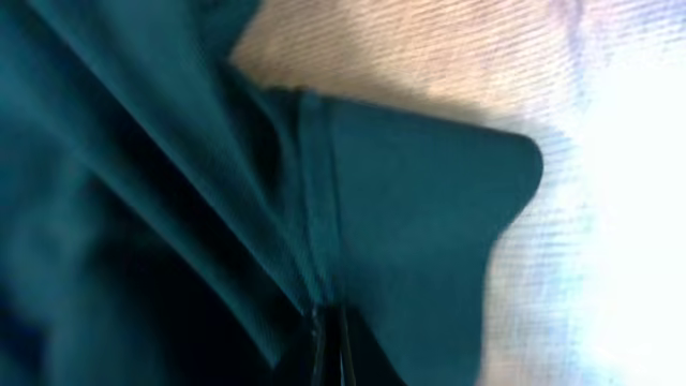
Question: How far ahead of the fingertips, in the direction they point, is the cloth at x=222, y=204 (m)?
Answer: 0.039

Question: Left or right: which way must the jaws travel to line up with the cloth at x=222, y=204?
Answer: left

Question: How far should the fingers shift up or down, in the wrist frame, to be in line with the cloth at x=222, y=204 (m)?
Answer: 0.015 up

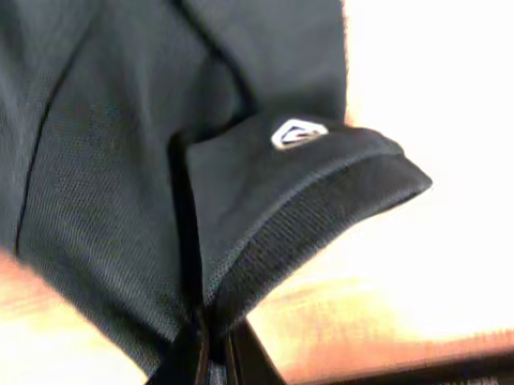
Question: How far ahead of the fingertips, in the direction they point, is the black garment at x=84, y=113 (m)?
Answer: 0.106

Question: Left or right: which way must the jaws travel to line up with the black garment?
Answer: left

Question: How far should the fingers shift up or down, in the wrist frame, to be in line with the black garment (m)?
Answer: 0.033 up

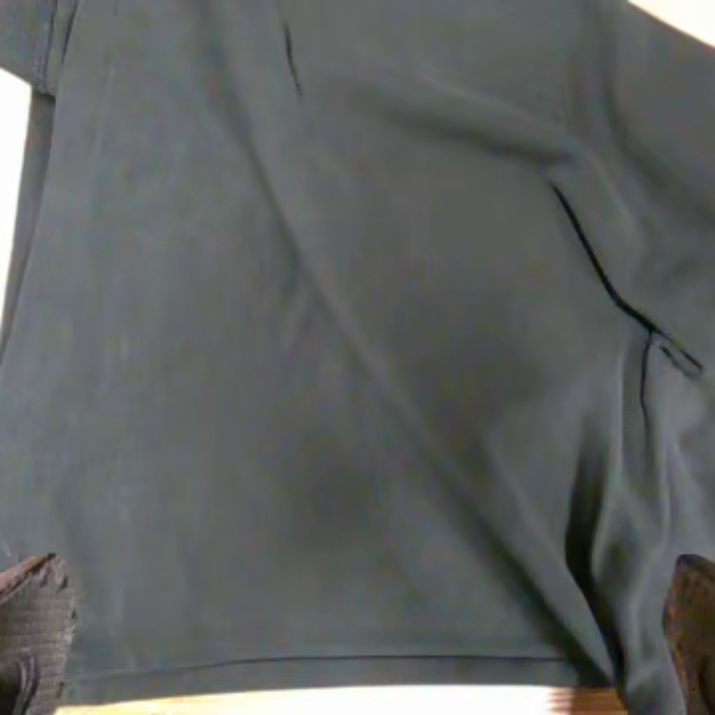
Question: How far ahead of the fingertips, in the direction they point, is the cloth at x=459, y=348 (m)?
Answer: 0.216

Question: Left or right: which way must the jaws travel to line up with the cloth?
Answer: right

